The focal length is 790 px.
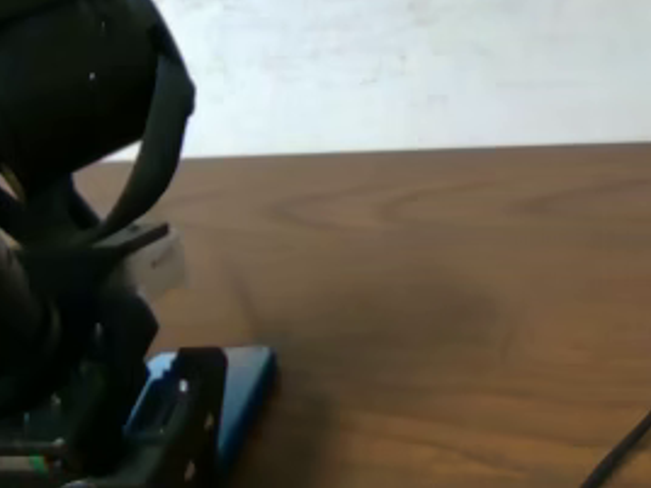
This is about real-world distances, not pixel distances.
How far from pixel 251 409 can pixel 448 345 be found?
104mm

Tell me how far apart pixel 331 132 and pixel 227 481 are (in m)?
0.376

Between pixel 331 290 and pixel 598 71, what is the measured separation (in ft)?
0.847

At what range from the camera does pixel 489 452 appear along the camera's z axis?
0.339 meters

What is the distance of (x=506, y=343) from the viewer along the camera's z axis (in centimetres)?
40.4

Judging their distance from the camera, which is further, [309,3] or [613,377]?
[309,3]

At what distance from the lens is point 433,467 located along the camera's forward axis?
34.1cm

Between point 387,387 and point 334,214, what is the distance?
212 mm

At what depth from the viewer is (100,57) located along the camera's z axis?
24.4 cm

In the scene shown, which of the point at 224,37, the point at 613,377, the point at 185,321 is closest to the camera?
the point at 613,377

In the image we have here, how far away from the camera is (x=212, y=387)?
0.309 metres

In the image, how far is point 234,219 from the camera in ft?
2.030

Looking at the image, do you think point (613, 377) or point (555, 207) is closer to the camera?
point (613, 377)

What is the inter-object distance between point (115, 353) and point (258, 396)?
0.137 metres

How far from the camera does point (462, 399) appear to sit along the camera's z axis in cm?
37.5

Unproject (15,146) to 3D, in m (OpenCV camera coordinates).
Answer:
(-0.083, -0.027, 0.240)

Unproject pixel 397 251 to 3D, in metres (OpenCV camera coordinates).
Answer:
(0.048, 0.005, 0.517)

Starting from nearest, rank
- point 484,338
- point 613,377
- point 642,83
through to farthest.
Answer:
point 613,377
point 484,338
point 642,83

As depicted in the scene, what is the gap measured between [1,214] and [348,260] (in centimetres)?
28.1

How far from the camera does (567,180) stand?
546mm

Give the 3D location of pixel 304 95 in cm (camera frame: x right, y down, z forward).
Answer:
(-1.4, -12.3, 67.6)

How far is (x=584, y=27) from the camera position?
0.548m

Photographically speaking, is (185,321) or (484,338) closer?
(484,338)
